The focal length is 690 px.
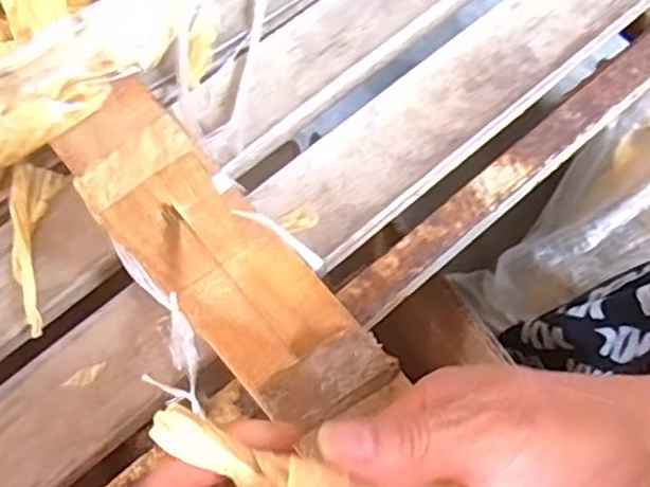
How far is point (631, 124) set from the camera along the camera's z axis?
2.062 feet

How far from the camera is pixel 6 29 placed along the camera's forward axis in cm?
34.9

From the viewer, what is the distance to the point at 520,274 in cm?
63.8

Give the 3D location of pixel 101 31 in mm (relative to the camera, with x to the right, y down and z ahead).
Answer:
(-113, -107, 349)

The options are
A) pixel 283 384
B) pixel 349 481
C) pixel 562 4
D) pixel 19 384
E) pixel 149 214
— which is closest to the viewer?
pixel 349 481

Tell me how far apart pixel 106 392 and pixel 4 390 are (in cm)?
4.9

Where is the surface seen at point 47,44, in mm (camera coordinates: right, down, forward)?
(-136, -97, 337)

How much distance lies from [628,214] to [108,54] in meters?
0.459

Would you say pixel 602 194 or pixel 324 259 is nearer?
pixel 324 259

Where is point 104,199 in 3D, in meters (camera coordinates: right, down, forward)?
(-0.076, -0.015, 0.238)

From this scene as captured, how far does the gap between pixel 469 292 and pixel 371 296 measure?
0.370 m

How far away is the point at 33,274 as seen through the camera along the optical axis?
1.166 ft

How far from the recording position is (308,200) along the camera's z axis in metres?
0.371

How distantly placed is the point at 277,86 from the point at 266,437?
226mm

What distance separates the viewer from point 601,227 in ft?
1.988

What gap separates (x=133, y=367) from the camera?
1.130 feet

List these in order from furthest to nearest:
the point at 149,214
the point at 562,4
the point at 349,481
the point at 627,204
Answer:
the point at 627,204
the point at 562,4
the point at 149,214
the point at 349,481

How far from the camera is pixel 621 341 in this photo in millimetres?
443

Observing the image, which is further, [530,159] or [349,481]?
[530,159]

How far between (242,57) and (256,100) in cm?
2.8

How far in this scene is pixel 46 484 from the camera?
0.321m

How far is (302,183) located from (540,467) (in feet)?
0.673

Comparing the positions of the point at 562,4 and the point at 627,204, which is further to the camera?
the point at 627,204
